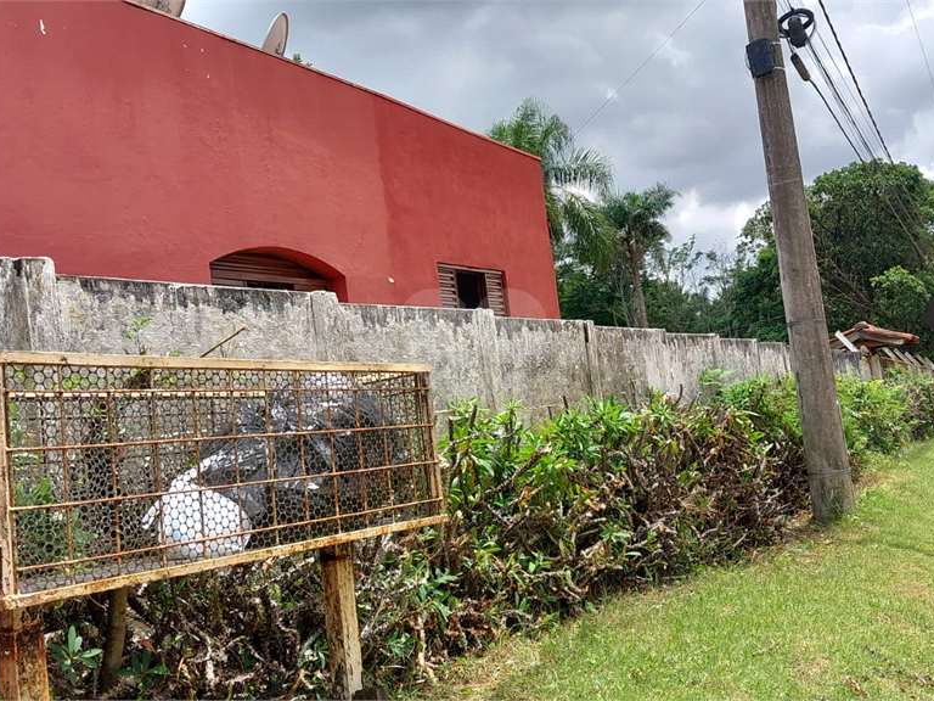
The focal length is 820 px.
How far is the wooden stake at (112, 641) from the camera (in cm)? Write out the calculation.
Endpoints: (120, 588), (107, 693)
Actual size ≈ 36.3 cm
Apparent size = √((120 - 107)² + (693 - 588)²) = 106 px
Depth = focal length · actual size / apparent size = 820 · 36.3 / 106 = 280.8 cm
